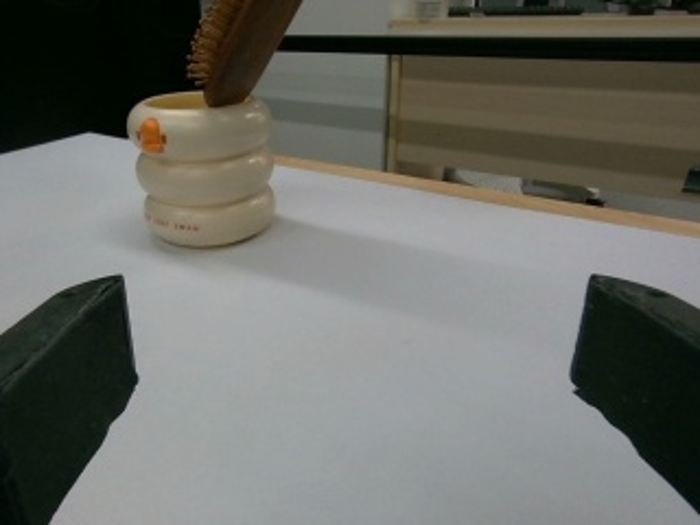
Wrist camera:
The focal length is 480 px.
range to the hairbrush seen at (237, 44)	281 millimetres
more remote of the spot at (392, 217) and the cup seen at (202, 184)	the spot at (392, 217)
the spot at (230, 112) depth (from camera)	314 millimetres
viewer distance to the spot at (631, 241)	370 millimetres
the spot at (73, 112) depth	1406 millimetres
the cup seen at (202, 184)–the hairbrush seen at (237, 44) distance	94 millimetres
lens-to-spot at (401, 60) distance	1437 millimetres
